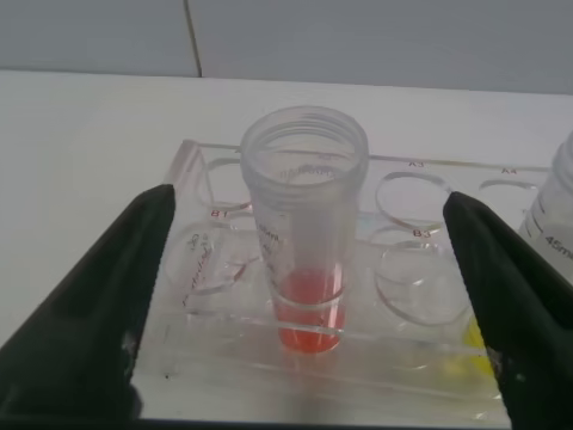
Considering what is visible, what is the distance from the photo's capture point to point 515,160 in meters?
0.27

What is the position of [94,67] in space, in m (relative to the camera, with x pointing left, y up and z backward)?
(0.180, 0.138, -0.358)

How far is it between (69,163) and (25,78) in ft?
0.52

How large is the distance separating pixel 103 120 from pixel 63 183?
0.07 m

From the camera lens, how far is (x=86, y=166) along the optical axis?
280mm

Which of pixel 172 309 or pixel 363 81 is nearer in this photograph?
pixel 172 309

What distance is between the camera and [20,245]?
23.3cm

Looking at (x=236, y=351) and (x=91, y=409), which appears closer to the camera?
(x=91, y=409)

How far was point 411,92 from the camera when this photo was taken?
32.7 cm

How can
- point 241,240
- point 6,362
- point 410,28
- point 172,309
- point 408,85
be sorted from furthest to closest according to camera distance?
point 408,85
point 410,28
point 241,240
point 172,309
point 6,362

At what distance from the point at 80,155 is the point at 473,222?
10.98 inches

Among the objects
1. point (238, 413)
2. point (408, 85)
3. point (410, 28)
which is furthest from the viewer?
point (408, 85)

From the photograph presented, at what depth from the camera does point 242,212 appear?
0.806 feet

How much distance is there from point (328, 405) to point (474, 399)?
6.3 cm

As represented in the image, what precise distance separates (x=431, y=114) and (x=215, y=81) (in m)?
0.19

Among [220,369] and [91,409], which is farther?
[220,369]

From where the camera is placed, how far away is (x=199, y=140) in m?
0.29

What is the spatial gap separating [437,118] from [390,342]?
0.19 m

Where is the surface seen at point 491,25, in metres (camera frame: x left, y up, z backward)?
(-0.149, 0.138, -0.286)

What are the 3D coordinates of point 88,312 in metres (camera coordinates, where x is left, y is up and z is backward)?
(0.039, -0.019, -0.076)

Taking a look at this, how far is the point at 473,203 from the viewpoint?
11.1cm

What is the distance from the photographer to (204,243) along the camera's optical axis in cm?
23.0

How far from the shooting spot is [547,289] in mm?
85
